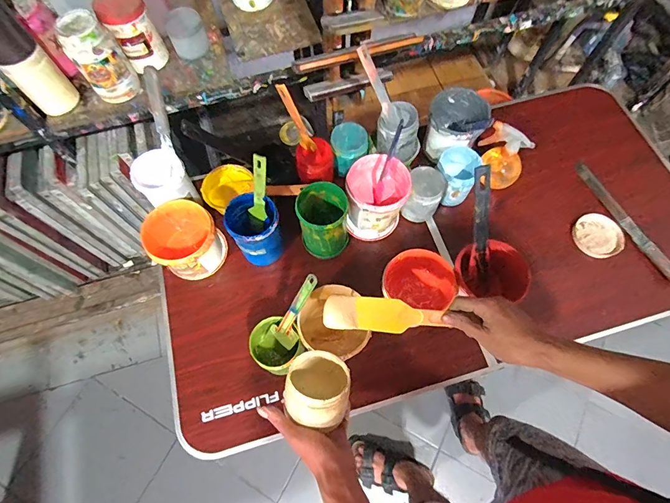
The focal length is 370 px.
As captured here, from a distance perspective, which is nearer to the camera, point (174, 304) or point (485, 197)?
point (485, 197)

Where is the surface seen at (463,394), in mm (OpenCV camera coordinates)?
(455, 506, 1308)

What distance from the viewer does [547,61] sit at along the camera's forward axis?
160.5cm

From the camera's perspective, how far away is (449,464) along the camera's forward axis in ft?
4.11

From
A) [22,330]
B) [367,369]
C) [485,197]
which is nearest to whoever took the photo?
[485,197]

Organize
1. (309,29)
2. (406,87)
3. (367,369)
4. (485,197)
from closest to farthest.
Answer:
(485,197)
(367,369)
(309,29)
(406,87)

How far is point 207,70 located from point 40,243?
29.32 inches

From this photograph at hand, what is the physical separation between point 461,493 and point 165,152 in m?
1.33

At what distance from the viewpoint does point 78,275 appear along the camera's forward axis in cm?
132.2

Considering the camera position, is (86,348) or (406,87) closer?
(86,348)

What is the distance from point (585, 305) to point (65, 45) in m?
1.16

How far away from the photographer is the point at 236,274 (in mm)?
796

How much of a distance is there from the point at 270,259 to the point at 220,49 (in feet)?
1.86

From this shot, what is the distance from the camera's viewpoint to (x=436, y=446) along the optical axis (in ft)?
4.20

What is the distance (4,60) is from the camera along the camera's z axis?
72.7cm

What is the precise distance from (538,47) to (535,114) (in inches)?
31.82

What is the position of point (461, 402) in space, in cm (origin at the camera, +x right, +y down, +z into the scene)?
(44.4, 53.1, 130.0)

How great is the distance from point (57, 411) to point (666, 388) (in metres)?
1.69

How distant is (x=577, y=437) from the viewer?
3.818 ft

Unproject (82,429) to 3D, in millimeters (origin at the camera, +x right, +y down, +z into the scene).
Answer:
(-890, 629, 1303)

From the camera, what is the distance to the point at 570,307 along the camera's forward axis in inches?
29.72

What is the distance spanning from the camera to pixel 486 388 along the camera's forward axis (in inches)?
51.21

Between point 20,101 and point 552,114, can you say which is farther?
point 552,114
